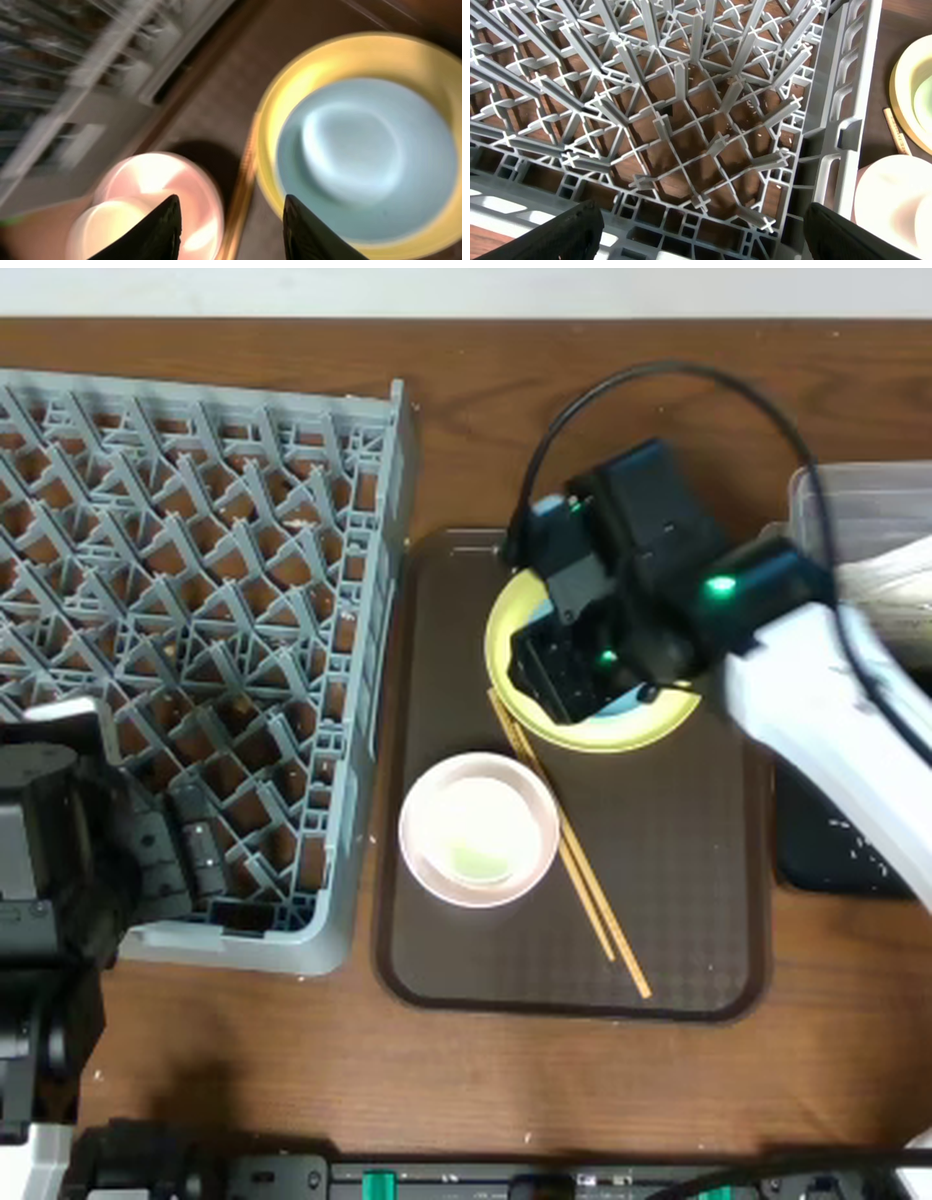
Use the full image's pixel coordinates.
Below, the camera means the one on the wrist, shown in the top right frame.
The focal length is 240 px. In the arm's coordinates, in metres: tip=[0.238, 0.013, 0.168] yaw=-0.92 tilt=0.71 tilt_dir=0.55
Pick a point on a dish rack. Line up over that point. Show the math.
Dish rack: at (685, 108)
Where the gripper would land: (687, 198)
Offset right in the picture: about -0.004 m
Offset up in the picture: about 0.105 m
Picture right, in the arm's axes = (cos(yaw), sin(yaw)) = (cos(-0.92), sin(-0.92)) = (0.606, -0.796)
Picture up, in the arm's axes = (-sin(yaw), cos(yaw)) = (0.796, 0.606)
Move = offset right * picture right + offset up * picture up = -0.004 * (0.606, -0.796) + 0.105 * (0.796, 0.606) = (0.081, 0.067) m
Target = tip + move = (0.238, 0.013) + (0.081, 0.067) = (0.319, 0.080) m
Distance to move = sqrt(0.081^2 + 0.067^2) = 0.105 m
Lined up before the move (within 0.02 m)? 0.105 >= 0.02, so no
